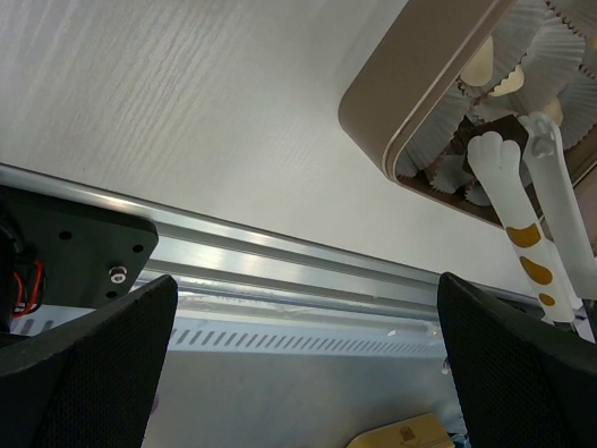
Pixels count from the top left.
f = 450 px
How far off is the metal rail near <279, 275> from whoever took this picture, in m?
0.36 metres

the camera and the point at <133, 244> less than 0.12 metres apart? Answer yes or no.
no

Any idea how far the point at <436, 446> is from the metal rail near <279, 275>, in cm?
55 centimetres

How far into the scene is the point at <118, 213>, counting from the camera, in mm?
255 millimetres

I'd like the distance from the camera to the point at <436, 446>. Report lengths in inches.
29 inches

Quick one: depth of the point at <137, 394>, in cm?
12 centimetres

